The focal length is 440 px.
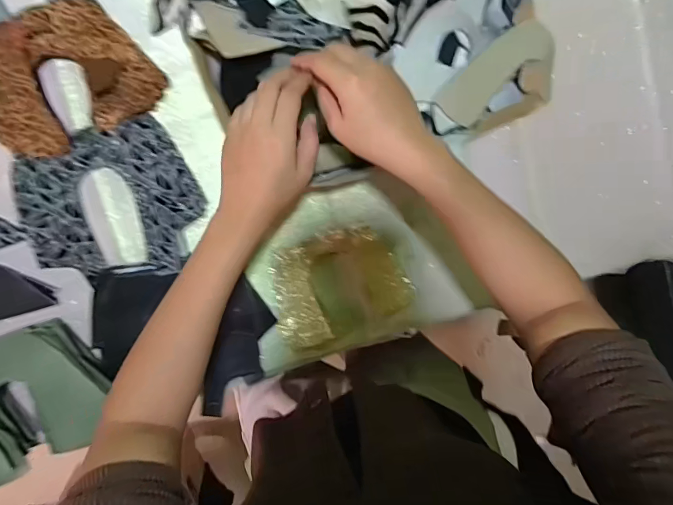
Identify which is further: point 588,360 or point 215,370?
point 215,370

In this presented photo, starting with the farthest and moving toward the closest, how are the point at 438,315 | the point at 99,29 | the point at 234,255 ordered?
1. the point at 438,315
2. the point at 99,29
3. the point at 234,255

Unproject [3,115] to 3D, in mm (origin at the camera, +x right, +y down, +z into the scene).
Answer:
(-361, -149, 462)

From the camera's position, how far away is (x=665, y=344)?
787 millimetres

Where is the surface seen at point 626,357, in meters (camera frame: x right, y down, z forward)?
(0.200, 0.073, 0.307)

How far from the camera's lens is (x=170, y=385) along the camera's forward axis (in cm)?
35.2

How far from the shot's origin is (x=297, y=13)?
0.44 metres

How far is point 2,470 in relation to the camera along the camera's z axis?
1.475ft

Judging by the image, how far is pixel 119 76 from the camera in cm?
47.5

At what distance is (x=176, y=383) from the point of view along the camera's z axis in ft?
1.16

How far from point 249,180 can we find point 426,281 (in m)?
0.29

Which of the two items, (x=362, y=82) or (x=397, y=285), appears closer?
(x=362, y=82)

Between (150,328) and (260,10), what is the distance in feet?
1.07

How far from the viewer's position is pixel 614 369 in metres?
0.30

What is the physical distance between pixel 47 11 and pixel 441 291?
1.786 feet

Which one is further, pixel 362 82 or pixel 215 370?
pixel 215 370

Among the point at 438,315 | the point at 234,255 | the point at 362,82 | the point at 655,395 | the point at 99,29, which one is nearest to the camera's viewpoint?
the point at 655,395

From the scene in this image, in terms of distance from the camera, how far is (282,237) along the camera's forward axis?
53.9cm

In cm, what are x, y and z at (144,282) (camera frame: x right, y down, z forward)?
(-21.6, 3.4, 48.5)

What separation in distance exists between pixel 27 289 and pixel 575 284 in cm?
55.9

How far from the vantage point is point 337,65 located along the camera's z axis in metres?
0.34

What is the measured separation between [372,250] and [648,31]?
0.45 metres

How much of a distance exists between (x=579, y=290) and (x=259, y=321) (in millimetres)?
351
